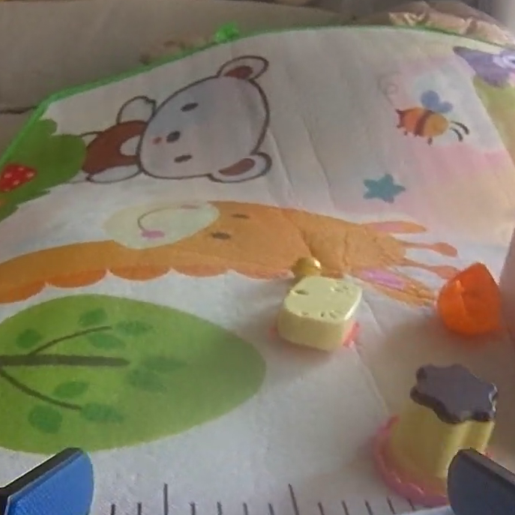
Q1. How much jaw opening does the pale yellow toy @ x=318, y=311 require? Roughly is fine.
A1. Close to 4 cm.

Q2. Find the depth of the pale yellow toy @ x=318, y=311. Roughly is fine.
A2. That's 30 cm.

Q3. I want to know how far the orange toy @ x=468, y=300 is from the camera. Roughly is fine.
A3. 34 cm from the camera.

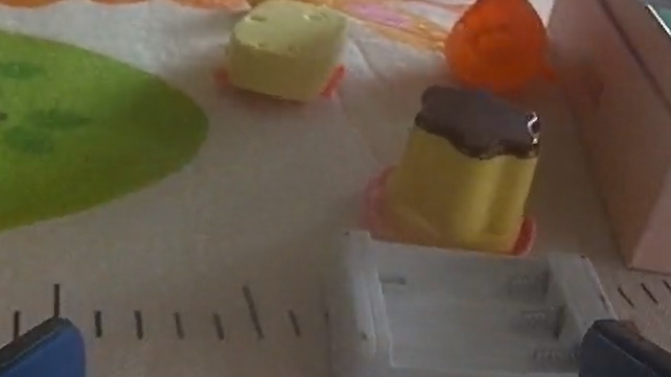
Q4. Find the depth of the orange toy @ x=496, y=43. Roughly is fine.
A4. That's 34 cm.

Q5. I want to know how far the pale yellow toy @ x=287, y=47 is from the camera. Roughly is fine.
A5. 28 cm from the camera.

